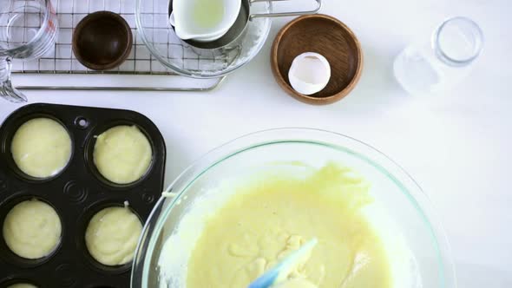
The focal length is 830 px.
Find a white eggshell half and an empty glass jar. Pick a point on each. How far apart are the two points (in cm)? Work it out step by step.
White eggshell half: pixel (309, 73), depth ≈ 82.6 cm
Empty glass jar: pixel (440, 57), depth ≈ 79.9 cm
Offset across the image ≈ 12.6 cm
Depth offset = 82.6 − 79.9 = 2.7 cm
Distance = √(offset across the image² + depth offset²) = √(12.6² + 2.7²) = 12.9 cm
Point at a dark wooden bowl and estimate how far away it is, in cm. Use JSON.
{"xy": [324, 45], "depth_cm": 83.5}
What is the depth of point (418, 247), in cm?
77.1
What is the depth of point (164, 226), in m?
0.77
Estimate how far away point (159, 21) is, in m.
0.82
